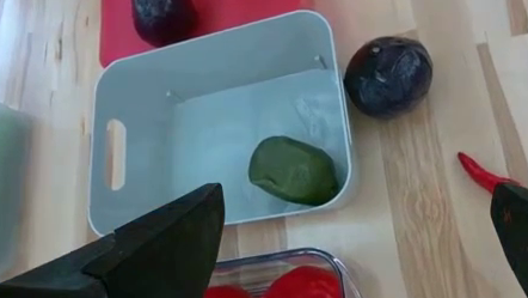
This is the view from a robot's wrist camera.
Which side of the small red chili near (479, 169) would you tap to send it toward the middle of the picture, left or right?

Right

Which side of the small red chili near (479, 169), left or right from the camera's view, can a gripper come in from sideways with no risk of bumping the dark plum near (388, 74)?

Right

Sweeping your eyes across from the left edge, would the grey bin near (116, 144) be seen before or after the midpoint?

Before

